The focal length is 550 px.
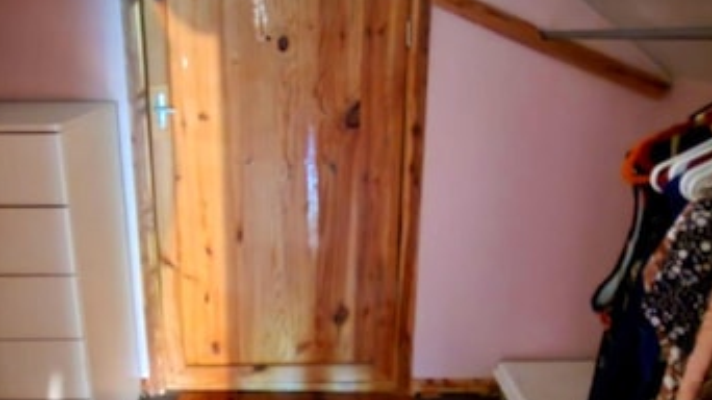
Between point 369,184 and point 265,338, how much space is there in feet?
2.27

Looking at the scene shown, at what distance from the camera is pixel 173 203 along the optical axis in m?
1.88

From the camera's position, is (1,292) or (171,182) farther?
(171,182)

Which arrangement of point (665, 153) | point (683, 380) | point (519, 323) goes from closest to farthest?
point (683, 380)
point (665, 153)
point (519, 323)

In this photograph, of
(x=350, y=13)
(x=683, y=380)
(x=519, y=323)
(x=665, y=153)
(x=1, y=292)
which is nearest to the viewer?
(x=683, y=380)

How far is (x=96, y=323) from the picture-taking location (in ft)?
5.23

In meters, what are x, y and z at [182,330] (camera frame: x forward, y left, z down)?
(2.01, 0.64, 0.47)

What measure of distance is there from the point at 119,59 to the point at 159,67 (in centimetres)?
12

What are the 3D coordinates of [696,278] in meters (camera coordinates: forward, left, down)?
(0.75, -0.43, 0.10)

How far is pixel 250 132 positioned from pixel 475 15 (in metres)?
0.82

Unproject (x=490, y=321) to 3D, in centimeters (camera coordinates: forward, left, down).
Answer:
(208, -48, 43)

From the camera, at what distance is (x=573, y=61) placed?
5.96 ft

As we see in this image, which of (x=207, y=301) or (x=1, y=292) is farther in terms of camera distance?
(x=207, y=301)

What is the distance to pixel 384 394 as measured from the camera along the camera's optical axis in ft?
6.89

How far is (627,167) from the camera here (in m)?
0.99

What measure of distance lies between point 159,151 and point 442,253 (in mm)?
1033

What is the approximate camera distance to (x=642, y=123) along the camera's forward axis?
1.90 m

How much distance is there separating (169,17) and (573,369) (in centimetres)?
184

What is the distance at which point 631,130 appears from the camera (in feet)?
6.26

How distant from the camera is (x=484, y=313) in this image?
2.06 m

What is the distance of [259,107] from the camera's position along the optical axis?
1.80 metres

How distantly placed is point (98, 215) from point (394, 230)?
0.97 metres

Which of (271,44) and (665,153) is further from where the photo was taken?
(271,44)
